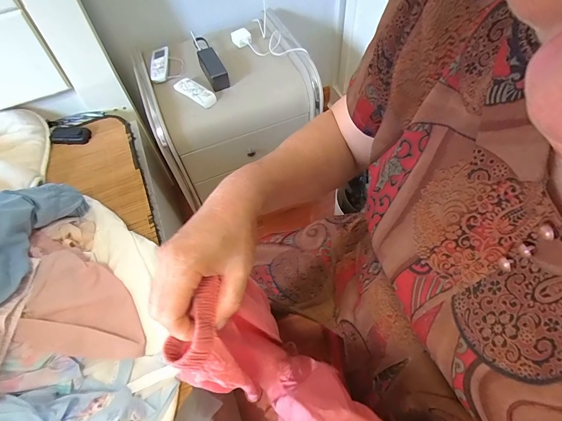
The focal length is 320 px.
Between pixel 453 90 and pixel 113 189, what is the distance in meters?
0.797

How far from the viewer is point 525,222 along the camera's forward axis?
0.679 feet

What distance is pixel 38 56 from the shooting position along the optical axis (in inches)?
32.02

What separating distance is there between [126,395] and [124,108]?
2.737ft

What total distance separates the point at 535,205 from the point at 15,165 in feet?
3.452

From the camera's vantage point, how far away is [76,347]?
551mm

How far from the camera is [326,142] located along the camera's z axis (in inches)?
14.53

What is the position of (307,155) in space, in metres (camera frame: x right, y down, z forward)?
(0.028, -0.059, 0.352)

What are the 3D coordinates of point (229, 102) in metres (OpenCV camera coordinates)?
(-0.146, -0.302, 0.914)

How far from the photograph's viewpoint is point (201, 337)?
0.242m

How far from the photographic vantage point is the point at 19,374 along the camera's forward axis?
510 mm

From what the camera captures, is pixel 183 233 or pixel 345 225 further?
pixel 345 225

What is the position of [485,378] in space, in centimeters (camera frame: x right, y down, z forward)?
(13.5, 11.1, 21.3)

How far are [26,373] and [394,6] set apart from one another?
0.712 meters

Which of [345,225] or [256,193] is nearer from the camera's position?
[256,193]

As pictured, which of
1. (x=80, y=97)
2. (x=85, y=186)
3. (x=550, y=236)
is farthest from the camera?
(x=80, y=97)

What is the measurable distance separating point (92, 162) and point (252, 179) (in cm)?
76.9

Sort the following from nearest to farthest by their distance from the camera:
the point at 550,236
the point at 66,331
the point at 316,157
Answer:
the point at 550,236
the point at 316,157
the point at 66,331

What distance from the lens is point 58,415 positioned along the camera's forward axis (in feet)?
1.484

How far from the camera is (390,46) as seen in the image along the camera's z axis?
0.896 feet

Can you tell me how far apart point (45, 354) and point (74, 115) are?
2.342 ft

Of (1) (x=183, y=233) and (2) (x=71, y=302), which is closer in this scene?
(1) (x=183, y=233)

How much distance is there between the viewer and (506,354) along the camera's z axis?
20.6 centimetres
